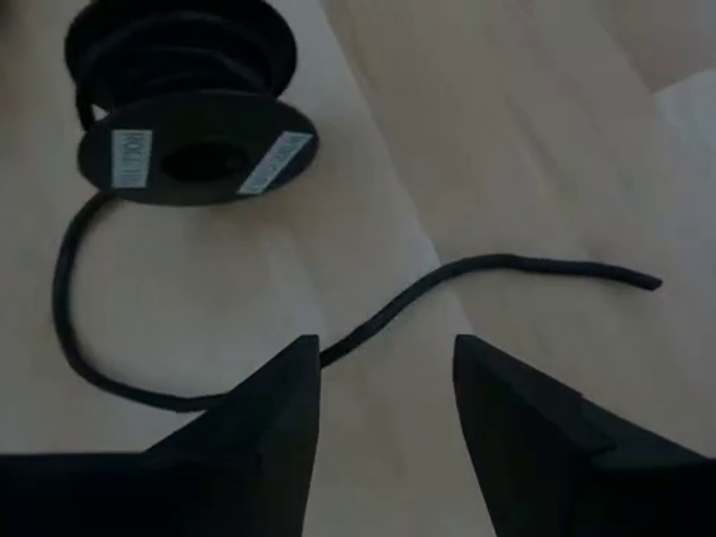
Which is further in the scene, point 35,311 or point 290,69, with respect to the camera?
point 35,311

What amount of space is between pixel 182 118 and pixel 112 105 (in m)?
0.022

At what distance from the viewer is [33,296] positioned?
0.171 meters

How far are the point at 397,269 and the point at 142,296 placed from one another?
0.087 metres

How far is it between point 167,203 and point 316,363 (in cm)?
9.0

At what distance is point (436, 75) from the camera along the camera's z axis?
0.542ft

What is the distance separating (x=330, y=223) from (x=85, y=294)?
3.56 inches

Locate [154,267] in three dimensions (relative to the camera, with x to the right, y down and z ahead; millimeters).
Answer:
(-70, 0, 166)

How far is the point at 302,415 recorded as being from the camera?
0.239ft

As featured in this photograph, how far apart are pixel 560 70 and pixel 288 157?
0.093 meters

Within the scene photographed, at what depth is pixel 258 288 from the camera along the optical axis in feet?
0.518

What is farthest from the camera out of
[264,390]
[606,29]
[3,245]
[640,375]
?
[3,245]

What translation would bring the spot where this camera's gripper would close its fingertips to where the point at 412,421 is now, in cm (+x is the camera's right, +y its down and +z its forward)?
(0.7, 2.5, 3.1)

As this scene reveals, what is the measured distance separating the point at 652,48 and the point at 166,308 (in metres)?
0.179

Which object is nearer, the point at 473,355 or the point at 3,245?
the point at 473,355

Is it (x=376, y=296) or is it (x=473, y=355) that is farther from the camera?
(x=376, y=296)

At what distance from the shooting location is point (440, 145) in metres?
0.159

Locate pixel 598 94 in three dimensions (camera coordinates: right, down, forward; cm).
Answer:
(7.6, -5.5, 15.4)

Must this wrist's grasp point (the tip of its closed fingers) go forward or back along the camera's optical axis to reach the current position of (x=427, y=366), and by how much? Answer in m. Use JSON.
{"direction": "forward", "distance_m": 0.034}

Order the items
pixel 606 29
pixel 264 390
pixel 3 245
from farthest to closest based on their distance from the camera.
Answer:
pixel 3 245
pixel 606 29
pixel 264 390

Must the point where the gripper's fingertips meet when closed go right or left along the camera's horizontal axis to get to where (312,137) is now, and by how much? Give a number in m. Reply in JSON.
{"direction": "left", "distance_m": 0.021}

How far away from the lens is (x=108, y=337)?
16.2cm

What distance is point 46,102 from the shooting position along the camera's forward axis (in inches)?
7.50

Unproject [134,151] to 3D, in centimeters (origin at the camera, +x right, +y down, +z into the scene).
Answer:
(-5.8, -3.0, 12.4)

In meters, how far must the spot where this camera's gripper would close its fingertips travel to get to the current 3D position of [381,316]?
0.039

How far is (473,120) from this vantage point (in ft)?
0.523

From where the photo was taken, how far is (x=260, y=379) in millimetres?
79
